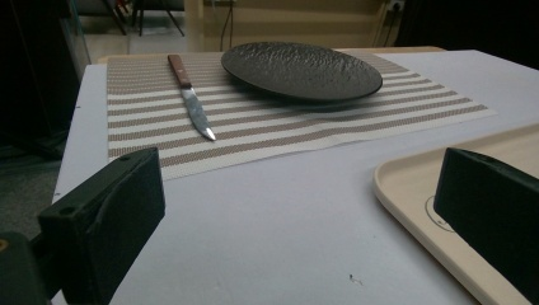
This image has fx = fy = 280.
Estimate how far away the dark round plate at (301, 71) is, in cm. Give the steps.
Real span ~ 20.1 cm
Opposite edges: (223, 57), (380, 85)
Span in pixels = sqrt((380 - 223)**2 + (85 - 57)**2) = 159 px
Distance = focal length * real span / span in pixels = 280 * 20.1 / 159 = 35.4 cm
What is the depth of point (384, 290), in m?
0.15
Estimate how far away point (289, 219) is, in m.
0.18
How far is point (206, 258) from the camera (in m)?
0.15
